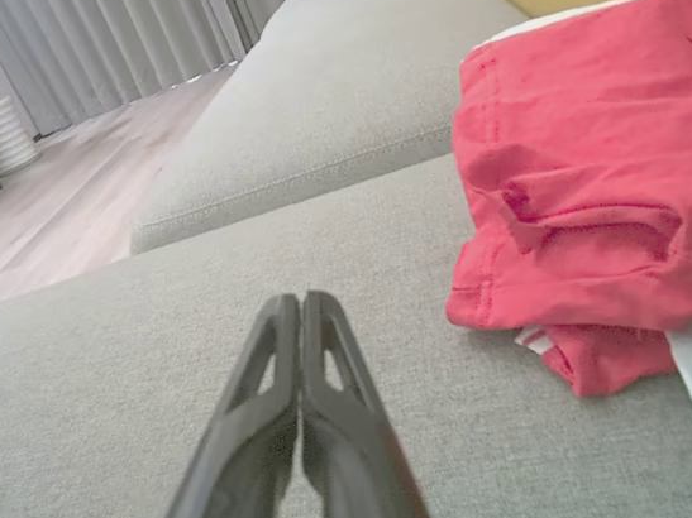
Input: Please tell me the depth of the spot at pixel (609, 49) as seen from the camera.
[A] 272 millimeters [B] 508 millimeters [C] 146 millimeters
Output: [A] 272 millimeters
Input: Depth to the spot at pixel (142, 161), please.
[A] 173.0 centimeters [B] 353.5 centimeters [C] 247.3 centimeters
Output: [C] 247.3 centimeters
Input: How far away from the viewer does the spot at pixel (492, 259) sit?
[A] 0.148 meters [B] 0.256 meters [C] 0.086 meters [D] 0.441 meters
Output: [B] 0.256 meters
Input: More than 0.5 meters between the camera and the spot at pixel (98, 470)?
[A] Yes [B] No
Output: [B] No
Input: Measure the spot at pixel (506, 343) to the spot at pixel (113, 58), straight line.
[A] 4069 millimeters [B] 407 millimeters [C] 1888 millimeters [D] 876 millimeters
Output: [A] 4069 millimeters
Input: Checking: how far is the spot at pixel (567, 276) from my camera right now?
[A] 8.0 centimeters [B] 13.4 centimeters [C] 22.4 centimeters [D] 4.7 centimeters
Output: [C] 22.4 centimeters
